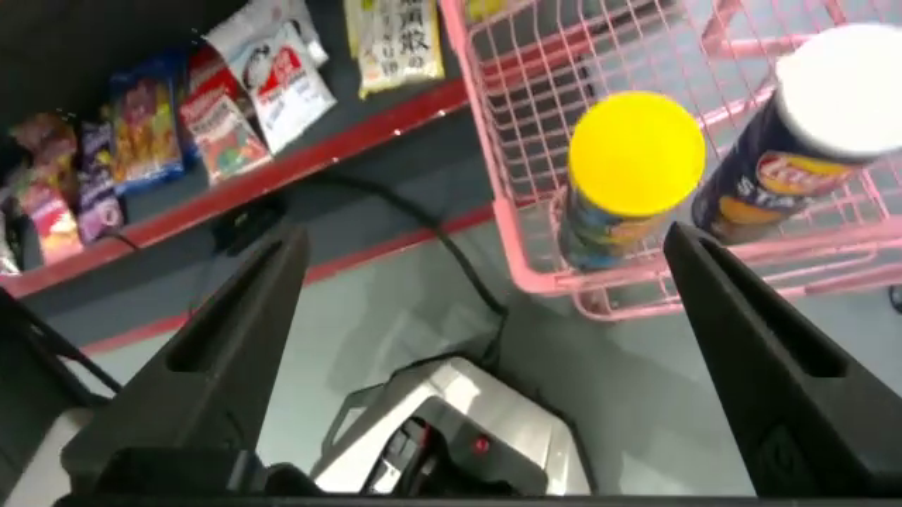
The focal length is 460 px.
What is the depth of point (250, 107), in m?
0.732
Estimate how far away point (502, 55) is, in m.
0.599
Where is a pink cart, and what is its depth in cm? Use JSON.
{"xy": [555, 54], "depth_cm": 59.3}
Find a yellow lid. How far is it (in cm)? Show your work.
Pixel: (637, 145)
Opposite edges: (570, 154), (703, 154)
Apparent size = 703 - 570 = 133 px
Physical size ≈ 6.7 cm
Depth = focal length × physical size / apparent size = 460 × 6.7 / 133 = 23.2 cm
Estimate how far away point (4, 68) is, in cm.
76.5
